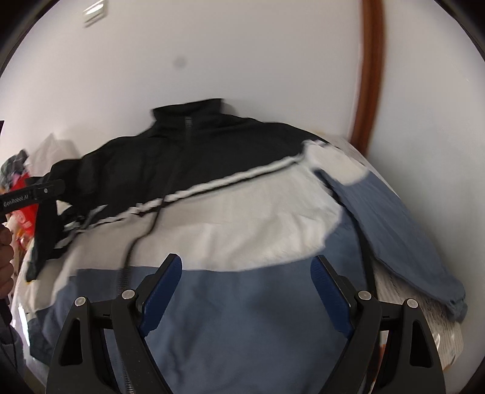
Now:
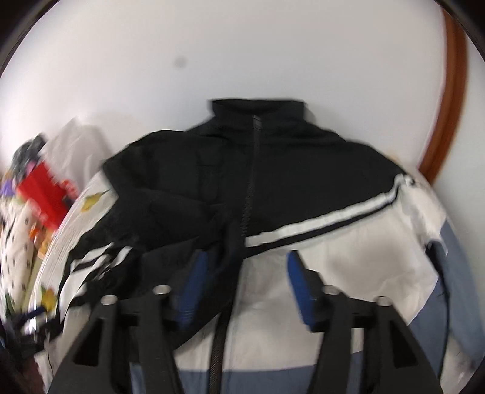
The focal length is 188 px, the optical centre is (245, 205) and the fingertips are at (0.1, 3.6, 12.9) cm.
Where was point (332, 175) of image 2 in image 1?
[243, 149]
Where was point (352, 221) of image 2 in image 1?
[254, 178]
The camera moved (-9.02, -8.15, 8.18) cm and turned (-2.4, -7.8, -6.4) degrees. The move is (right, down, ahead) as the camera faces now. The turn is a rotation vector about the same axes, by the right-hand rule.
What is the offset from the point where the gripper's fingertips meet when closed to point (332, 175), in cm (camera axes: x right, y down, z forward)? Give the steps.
Same point in image 1: (243, 149)
Lens distortion: too large to triangulate
Depth by eye ≈ 30.4 cm
Right of the camera ≈ 15.3 cm
Down from the camera ≈ -5.4 cm
Offset = (right, down, depth) − fingertips = (15.3, -5.4, 30.4) − (0.1, 3.6, 12.9) = (15.2, -9.0, 17.5) cm
Between the fingers? no
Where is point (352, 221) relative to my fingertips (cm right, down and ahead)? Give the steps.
Same point in image 1: (254, 178)
Lens distortion: too large to triangulate
Depth by eye ≈ 24.2 cm
Right of the camera ≈ 15.6 cm
Down from the camera ≈ 2.3 cm
Offset = (right, down, depth) − fingertips = (15.6, 2.3, 24.2) − (0.1, 3.6, 12.9) = (15.5, -1.3, 11.3) cm
Between the fingers? no
